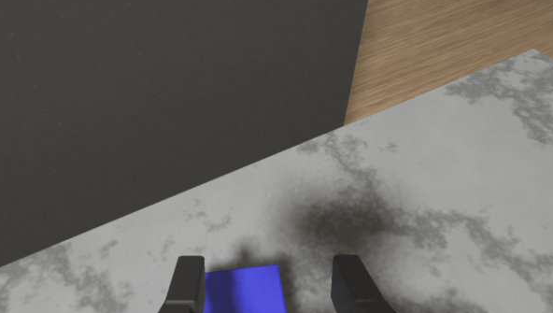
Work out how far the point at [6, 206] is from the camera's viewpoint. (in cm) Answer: Approximately 45 cm.
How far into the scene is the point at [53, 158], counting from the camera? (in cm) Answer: That's 45 cm.
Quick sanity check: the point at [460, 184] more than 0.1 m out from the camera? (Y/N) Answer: Y
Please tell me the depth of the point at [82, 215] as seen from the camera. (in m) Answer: It's 0.53 m away.
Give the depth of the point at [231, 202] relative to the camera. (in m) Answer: 0.25 m from the camera.
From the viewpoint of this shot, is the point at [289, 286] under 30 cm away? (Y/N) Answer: Y
